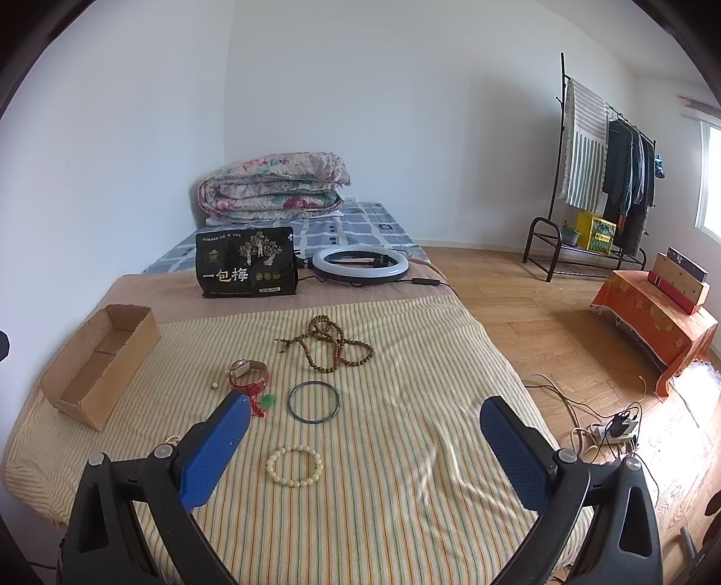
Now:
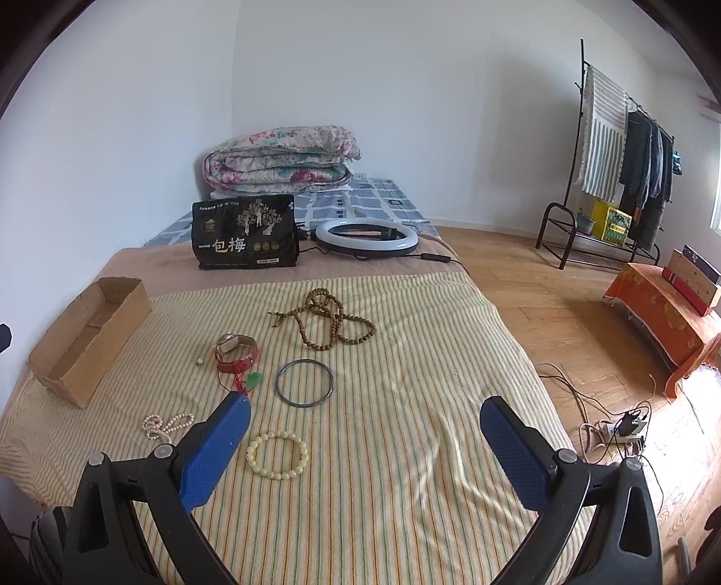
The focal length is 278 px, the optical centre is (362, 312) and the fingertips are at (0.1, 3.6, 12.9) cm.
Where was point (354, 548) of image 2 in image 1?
[368, 542]
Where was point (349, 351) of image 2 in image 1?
[352, 372]
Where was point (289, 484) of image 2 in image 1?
[307, 490]
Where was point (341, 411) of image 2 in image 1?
[348, 426]
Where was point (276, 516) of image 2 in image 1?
[297, 519]
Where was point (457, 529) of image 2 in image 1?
[457, 521]
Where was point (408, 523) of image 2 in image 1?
[413, 518]
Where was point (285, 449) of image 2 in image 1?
[302, 460]
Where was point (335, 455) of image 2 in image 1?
[345, 463]
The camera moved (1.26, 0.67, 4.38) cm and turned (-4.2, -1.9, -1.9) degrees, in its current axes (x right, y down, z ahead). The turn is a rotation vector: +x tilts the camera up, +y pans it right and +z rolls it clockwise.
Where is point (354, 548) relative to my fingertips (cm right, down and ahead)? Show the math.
Match in image 1: (368, 542)
Lens distortion: noticeable, but triangulation still works here
Corrected for the turn = (368, 542) rotated by (4.2, 1.9, 1.9) degrees = (370, 510)
Shift in y = 510 - 548 = -38 px
Pixels from centre = 510 - 312 = 198 px
Depth = (focal length · move down - pixels from centre · move ahead) / shift = (278 · 0.67 - 198 · 4.38) / (-38) = (186.26 - 867.24) / (-38) = -680.98 / (-38) = 17.9 cm
Right of the camera ≈ -0.7 cm
Down from the camera ≈ 20.8 cm
Offset = (right, down, depth) - fingertips = (-0.7, 20.8, 17.9) - (0.1, 3.6, 12.9) = (-0.8, 17.2, 5.0) cm
Would closing now pinch that exact spot? no
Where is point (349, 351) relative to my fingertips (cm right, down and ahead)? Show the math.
Match in image 1: (352, 372)
Lens distortion: too large to triangulate
Depth by eye ≈ 36.6 cm
Right of the camera = (x - centre x) · depth / focal length = (349 - 362) · 36.6 / 278 = -1.7 cm
Down from the camera = (y - centre y) · depth / focal length = (351 - 312) · 36.6 / 278 = 5.1 cm
Offset = (right, down, depth) - fingertips = (-1.7, 5.1, 36.6) - (0.1, 3.6, 12.9) = (-1.8, 1.5, 23.7) cm
Would closing now pinch that exact spot? no
